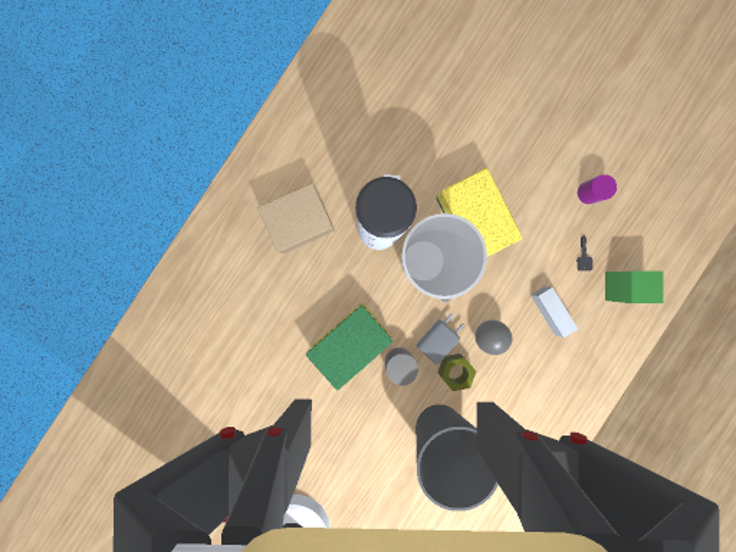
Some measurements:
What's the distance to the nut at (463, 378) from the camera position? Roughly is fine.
~38 cm

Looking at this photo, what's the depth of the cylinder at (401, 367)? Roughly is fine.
~36 cm

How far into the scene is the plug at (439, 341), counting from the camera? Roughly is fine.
~37 cm

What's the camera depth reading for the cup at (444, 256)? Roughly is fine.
~38 cm

